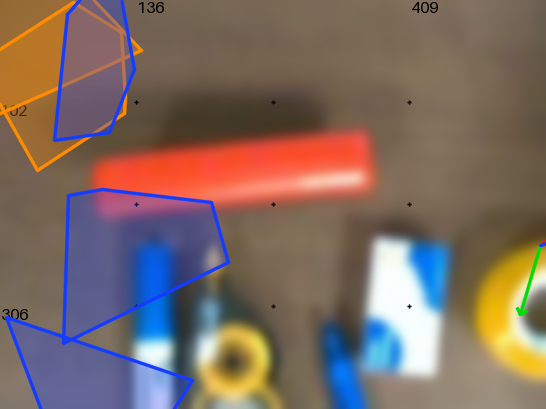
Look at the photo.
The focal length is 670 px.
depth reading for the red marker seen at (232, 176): 0.249 meters
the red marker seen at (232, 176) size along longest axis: 0.105 meters
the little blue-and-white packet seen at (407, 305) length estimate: 0.055 meters
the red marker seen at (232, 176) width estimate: 0.024 meters
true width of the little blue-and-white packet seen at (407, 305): 0.031 meters
